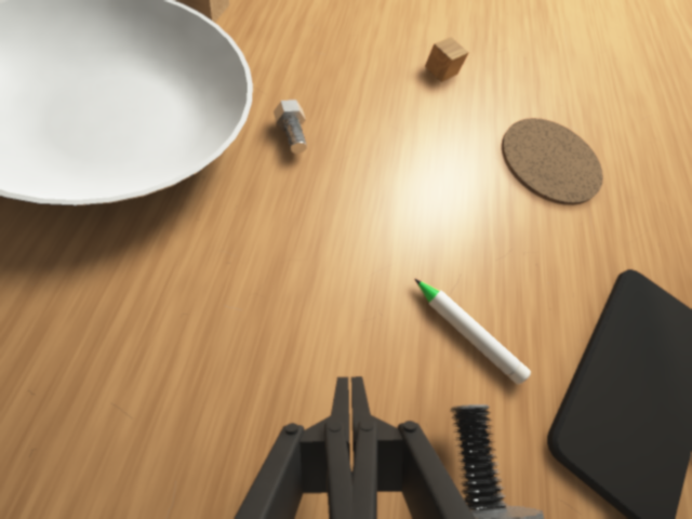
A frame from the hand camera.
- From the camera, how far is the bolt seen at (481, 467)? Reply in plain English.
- Estimated at 18.0 cm.
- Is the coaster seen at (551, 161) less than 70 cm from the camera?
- Yep.
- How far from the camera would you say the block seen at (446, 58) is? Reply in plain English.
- Depth: 33.0 cm.
